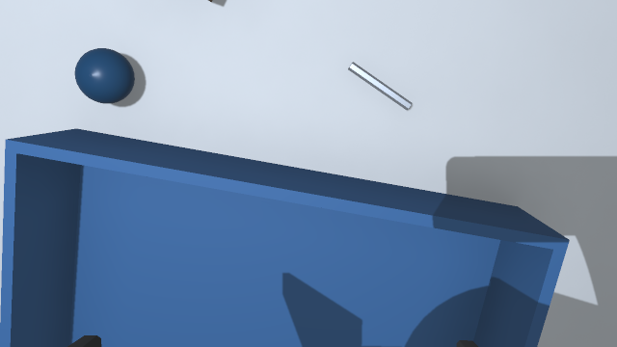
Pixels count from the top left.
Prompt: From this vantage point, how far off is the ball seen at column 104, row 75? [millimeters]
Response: 241

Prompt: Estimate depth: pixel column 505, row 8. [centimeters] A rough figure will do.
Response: 25

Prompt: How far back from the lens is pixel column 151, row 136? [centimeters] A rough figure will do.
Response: 28

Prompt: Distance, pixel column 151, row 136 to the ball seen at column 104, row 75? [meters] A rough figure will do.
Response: 0.05

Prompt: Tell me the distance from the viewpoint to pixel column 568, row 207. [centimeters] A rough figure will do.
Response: 27

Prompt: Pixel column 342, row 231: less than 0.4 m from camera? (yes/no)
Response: Yes

